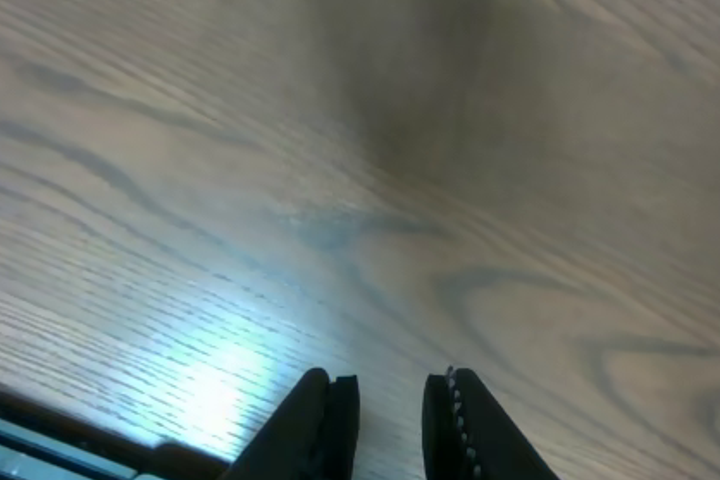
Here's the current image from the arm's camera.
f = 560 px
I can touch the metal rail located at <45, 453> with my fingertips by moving 20.0 cm left, 19.9 cm down and 15.3 cm forward.
